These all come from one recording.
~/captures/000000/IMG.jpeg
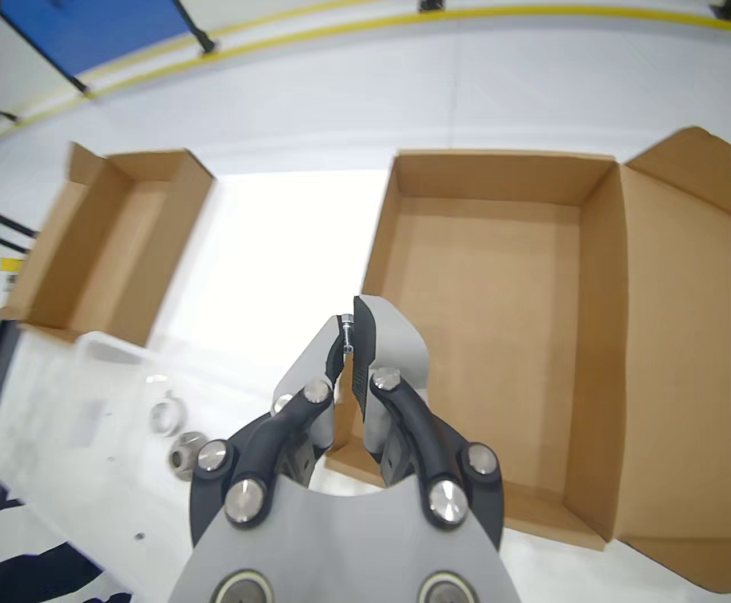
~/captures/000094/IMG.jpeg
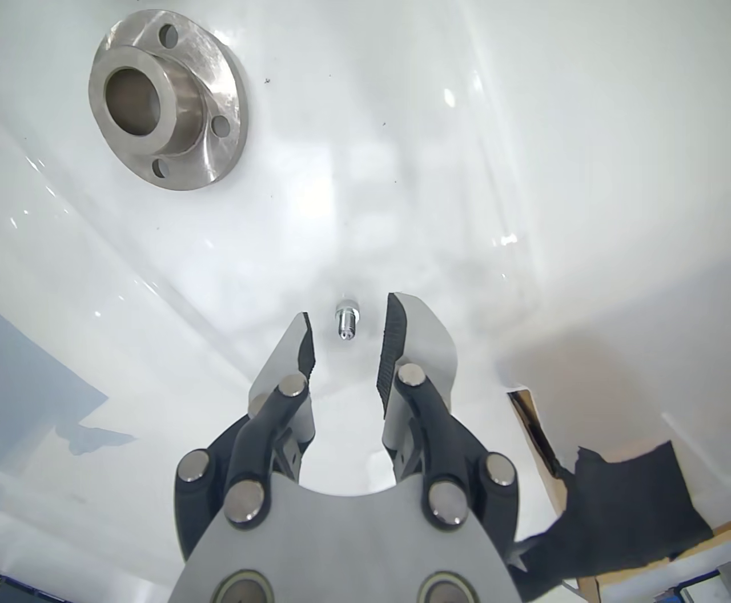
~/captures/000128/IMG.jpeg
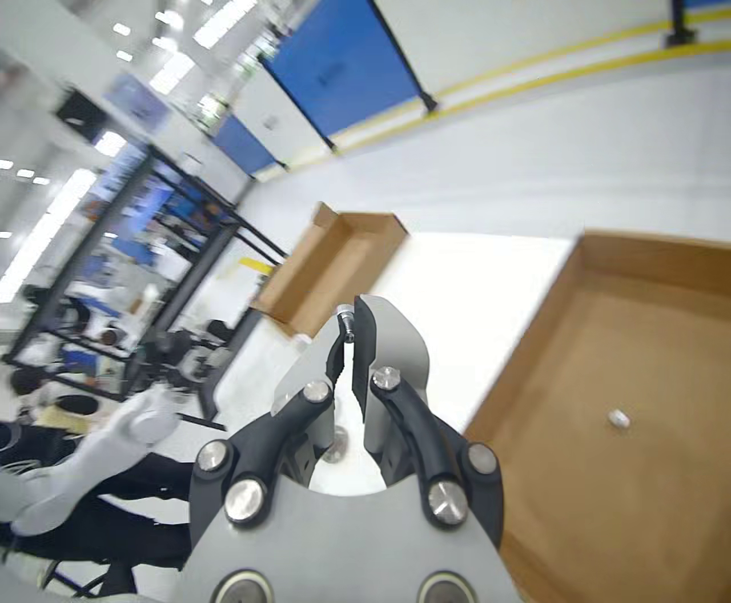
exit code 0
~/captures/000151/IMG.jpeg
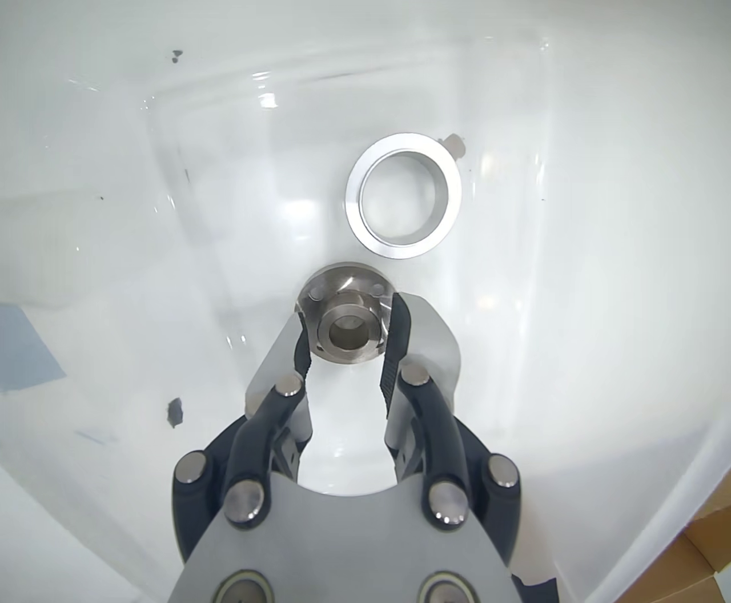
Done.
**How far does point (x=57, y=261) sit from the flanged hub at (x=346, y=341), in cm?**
Measured point to point, the flanged hub at (x=346, y=341) and point (x=57, y=261) are 15.8cm apart.

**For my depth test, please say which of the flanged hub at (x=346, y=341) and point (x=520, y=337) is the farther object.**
Depth comparison of the flanged hub at (x=346, y=341) and point (x=520, y=337): the farther is point (x=520, y=337).

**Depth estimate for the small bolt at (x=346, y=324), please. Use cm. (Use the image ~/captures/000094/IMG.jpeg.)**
Relative to the camera, the small bolt at (x=346, y=324) sits at a depth of 14.2cm.

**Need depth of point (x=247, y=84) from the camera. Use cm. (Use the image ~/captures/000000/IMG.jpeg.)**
Relative to the camera, point (x=247, y=84) sits at a depth of 153.8cm.

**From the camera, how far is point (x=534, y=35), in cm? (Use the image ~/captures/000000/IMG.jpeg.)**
Relative to the camera, point (x=534, y=35) sits at a depth of 114.2cm.

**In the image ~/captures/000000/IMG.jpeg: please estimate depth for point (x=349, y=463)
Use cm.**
The camera depth at point (x=349, y=463) is 22.3cm.

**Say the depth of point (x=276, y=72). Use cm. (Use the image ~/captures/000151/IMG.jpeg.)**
The distance between the lens and point (x=276, y=72) is 11.2cm.

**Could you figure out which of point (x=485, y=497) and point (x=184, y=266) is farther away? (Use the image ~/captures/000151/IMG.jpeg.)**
Of the two, point (x=485, y=497) and point (x=184, y=266), the farther is point (x=184, y=266).

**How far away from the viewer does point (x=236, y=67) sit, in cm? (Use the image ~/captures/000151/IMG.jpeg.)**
The distance from the camera to point (x=236, y=67) is 11.1cm.

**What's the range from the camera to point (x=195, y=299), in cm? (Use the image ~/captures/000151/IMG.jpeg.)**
The range from the camera to point (x=195, y=299) is 15.1cm.

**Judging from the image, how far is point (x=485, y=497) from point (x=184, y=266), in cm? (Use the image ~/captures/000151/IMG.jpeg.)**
The 3D distance between point (x=485, y=497) and point (x=184, y=266) comes to 15.7cm.

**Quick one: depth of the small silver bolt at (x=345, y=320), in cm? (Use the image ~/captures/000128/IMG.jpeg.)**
The small silver bolt at (x=345, y=320) is at a depth of 12.6cm.

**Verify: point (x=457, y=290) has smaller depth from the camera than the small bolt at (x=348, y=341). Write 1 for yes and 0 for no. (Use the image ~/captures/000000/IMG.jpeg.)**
0

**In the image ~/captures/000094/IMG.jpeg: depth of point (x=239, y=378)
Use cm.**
Point (x=239, y=378) has a depth from the camera of 17.7cm.

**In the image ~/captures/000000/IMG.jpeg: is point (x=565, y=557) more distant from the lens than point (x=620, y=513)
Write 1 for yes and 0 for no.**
1

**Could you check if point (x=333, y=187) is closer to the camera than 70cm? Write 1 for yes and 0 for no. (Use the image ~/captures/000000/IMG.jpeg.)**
1

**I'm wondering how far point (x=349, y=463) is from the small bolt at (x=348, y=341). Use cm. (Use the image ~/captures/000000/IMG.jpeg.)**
The Euclidean distance from the small bolt at (x=348, y=341) to point (x=349, y=463) measures 15.1cm.

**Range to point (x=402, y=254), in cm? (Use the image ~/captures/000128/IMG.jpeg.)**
Along the camera's viewing axis, point (x=402, y=254) is 55.4cm out.

